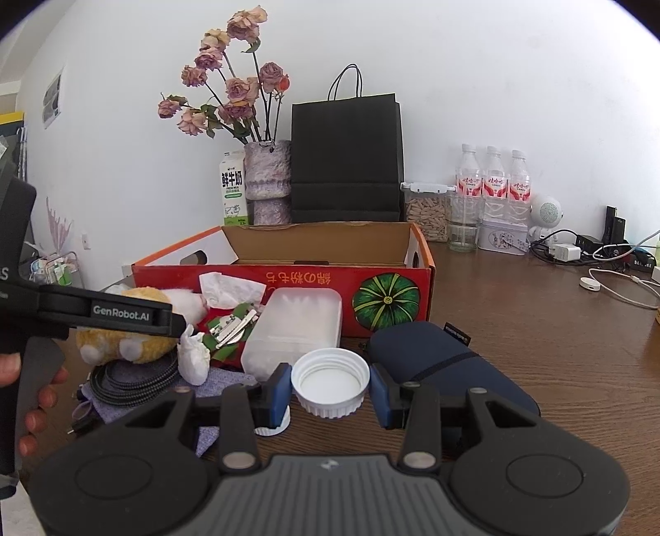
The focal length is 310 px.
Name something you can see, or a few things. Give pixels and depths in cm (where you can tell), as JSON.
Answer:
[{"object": "navy pouch", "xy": [432, 359], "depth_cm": 19.9}, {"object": "plush", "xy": [135, 351], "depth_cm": 19.0}, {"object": "white screw cap", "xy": [330, 379], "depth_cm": 13.3}, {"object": "metal hair clip", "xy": [230, 325], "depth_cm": 24.5}, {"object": "coiled cable", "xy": [135, 379]}, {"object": "small white lid", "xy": [272, 431]}]

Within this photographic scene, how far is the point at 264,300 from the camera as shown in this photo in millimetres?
281

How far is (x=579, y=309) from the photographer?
0.314 meters

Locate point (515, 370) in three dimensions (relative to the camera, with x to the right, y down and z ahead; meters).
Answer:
(0.158, 0.062, 0.223)

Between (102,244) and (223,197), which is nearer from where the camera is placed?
(223,197)

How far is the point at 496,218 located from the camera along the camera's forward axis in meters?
0.581

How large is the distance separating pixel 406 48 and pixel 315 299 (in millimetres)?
722

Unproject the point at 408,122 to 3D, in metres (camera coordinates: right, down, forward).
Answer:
(0.188, -0.427, 0.642)

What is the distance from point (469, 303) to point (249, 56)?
898mm

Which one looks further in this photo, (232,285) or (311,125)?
(311,125)

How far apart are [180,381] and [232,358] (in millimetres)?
47

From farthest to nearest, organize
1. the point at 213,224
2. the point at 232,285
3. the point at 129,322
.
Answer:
the point at 213,224, the point at 232,285, the point at 129,322

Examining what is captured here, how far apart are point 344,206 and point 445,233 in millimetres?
231

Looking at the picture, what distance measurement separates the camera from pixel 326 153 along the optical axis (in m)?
0.637

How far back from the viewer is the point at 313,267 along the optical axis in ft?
0.862

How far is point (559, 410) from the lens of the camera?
0.562 feet

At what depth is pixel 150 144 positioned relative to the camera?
0.908 m

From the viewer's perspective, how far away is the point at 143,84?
0.819m
